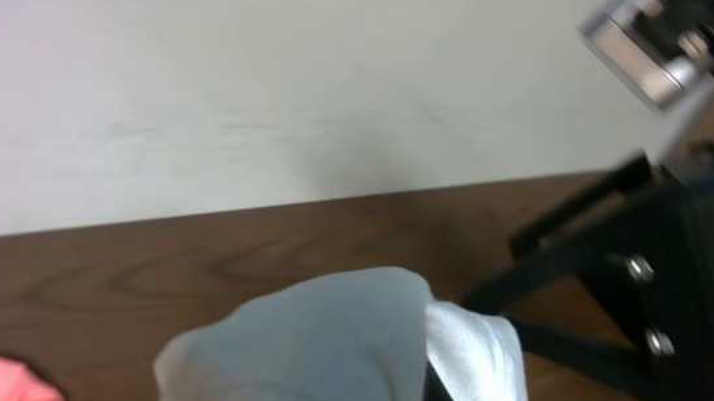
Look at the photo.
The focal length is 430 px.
Prompt: Report the depth value at the surface at 229,167. Reply in plain English.
Response: Roughly 572 mm from the viewpoint.

Prompt: I'd like the distance from the camera to the surface at 144,283. Reply in plain English.
Response: Estimated at 513 mm.

Prompt: The surface at 104,160 or the surface at 558,247, farther from camera? Reply in plain English.
Response: The surface at 104,160 is the farther one.

Prompt: Is the separation between the surface at 417,17 and the camera under 280 mm?
Response: no

